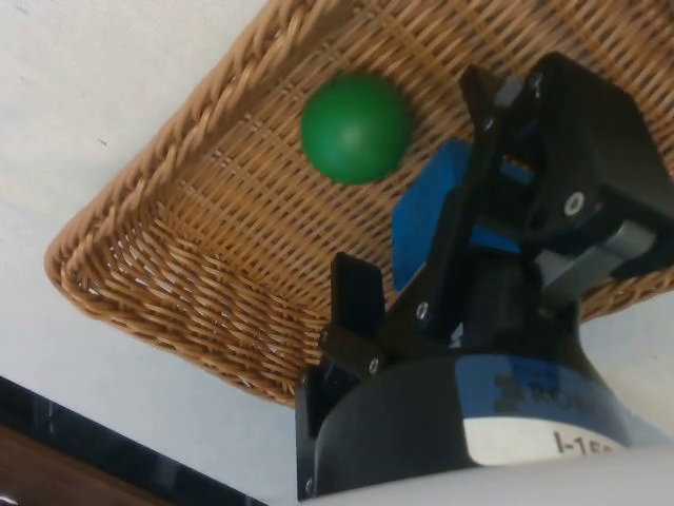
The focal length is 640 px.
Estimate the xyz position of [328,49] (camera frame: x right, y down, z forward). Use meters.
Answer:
(-0.005, -0.086, 0.257)

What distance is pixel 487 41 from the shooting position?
0.809 ft

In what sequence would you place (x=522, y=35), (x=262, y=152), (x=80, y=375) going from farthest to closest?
(x=80, y=375) → (x=262, y=152) → (x=522, y=35)

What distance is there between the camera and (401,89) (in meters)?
0.264

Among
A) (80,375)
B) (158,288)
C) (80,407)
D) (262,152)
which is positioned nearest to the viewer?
(262,152)

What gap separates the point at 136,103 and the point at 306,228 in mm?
100

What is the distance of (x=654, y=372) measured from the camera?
388mm

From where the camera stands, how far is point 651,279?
0.891ft

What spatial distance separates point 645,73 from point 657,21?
2.1cm

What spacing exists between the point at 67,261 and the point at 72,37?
99 millimetres

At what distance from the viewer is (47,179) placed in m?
0.349

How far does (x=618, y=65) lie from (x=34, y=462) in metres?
0.722

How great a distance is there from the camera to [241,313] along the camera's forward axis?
0.358 metres

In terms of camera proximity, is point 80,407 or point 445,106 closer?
point 445,106

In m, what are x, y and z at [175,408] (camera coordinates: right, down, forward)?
(-0.133, 0.116, 0.520)

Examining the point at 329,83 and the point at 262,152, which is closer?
the point at 329,83

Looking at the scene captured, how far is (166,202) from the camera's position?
328mm

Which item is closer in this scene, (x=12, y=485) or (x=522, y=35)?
(x=522, y=35)

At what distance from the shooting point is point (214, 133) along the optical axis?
0.759 ft

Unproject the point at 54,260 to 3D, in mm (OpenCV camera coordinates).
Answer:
(-128, -2, 289)

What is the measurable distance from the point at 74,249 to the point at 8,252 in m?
0.147

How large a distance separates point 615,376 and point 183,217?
275mm

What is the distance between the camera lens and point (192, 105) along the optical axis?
0.221 meters
